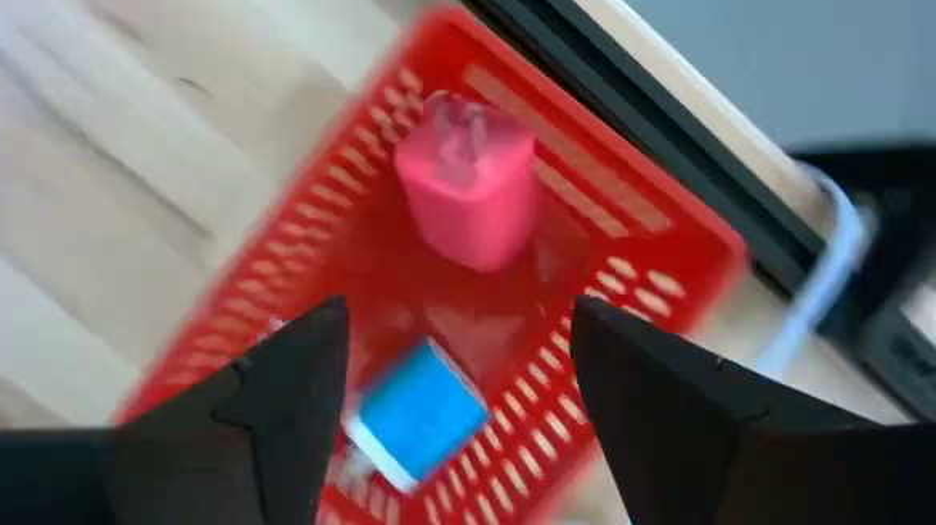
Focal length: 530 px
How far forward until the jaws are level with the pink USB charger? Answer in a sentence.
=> Along where the gripper points, the separation between its tips and the pink USB charger is 56 millimeters.
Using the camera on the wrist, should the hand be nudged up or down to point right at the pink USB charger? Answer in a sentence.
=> From the wrist cam's viewpoint, getting the tool on the pink USB charger means going up.
